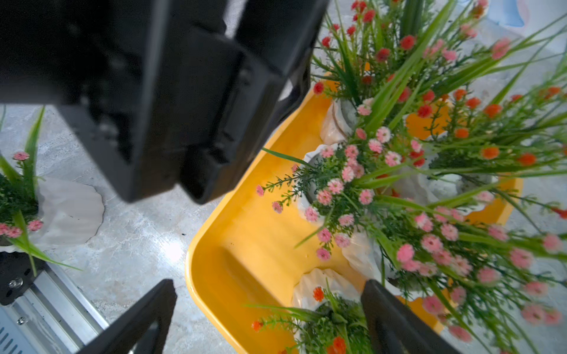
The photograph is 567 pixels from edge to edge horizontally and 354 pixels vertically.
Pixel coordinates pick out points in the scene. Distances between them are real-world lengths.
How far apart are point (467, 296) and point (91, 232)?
0.436 metres

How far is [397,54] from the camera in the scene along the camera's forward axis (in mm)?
157

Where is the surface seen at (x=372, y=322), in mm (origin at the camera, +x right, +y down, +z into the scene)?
(44, 59, 86)

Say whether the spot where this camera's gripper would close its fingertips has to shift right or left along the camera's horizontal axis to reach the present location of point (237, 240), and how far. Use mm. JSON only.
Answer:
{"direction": "left", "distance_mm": 52}

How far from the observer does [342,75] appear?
0.172 metres

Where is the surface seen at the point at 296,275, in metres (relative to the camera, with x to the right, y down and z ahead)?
(0.035, 0.132, 0.286)

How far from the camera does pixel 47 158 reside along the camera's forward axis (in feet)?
1.091

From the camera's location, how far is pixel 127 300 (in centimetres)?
29.1

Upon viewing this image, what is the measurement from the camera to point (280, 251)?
29.4cm

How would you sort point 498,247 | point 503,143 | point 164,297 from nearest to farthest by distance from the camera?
point 164,297 < point 498,247 < point 503,143

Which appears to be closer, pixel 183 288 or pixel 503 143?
pixel 503 143

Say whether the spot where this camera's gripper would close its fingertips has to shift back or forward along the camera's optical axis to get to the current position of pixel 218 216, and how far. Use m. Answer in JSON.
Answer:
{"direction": "forward", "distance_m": 0.151}

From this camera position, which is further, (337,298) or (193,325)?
(193,325)

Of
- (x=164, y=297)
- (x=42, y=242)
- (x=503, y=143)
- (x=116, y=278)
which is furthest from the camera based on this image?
(x=116, y=278)

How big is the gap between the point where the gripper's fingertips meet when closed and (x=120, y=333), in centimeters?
5.8

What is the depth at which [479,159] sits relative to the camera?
15.8 cm

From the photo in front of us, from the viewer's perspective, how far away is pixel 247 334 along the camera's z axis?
249 mm

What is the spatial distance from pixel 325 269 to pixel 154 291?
252mm

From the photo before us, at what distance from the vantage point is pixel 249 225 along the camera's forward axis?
0.302m

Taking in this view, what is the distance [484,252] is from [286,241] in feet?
0.679

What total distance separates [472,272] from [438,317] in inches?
1.47

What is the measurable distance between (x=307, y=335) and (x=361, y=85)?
0.735 ft

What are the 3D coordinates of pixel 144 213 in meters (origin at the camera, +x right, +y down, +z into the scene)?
(-0.200, 0.053, 0.313)

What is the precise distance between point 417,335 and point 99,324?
1.306 feet

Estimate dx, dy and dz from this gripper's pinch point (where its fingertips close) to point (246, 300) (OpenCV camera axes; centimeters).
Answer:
(-3.6, 11.2, 18.6)

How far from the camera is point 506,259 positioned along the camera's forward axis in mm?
131
